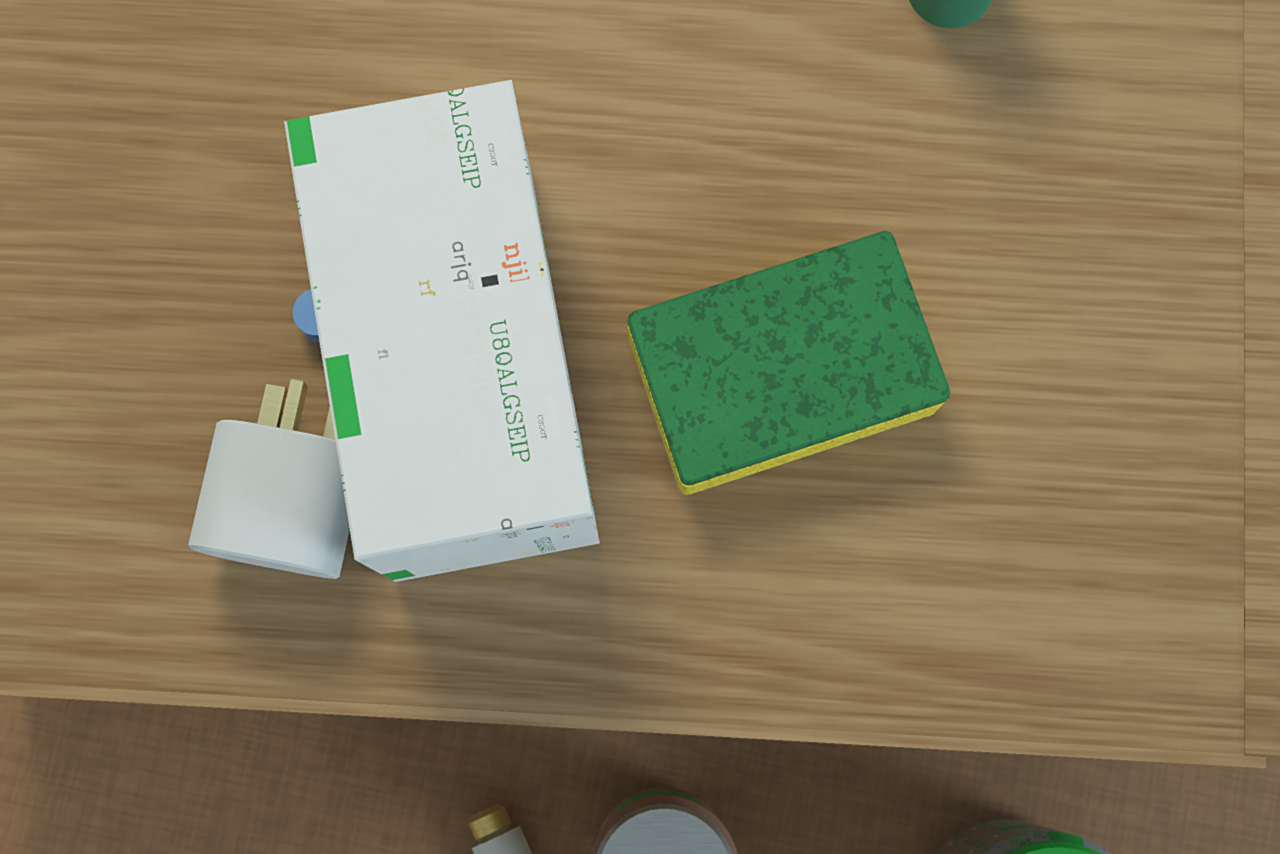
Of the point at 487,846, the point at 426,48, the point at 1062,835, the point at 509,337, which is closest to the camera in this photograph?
the point at 509,337

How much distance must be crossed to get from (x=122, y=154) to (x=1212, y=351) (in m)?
0.375

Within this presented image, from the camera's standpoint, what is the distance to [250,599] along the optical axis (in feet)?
1.854

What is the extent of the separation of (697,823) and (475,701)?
7.94 inches

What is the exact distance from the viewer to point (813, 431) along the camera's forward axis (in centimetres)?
54.4

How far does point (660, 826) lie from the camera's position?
728 mm

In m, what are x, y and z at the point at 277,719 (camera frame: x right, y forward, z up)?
(-0.180, 0.857, -0.145)

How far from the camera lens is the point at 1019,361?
1.894ft

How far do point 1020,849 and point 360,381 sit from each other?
1.289 feet

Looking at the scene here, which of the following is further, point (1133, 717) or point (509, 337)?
point (1133, 717)

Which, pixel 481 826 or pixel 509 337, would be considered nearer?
pixel 509 337

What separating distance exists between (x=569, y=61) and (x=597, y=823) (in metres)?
0.408

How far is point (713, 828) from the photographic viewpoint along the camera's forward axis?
72.9 centimetres

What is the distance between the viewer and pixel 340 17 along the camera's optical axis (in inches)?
23.57

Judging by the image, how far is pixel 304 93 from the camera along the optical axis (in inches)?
23.39

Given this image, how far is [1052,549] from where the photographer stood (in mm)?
567

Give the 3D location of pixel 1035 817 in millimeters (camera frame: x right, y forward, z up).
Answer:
(194, 848, -192)
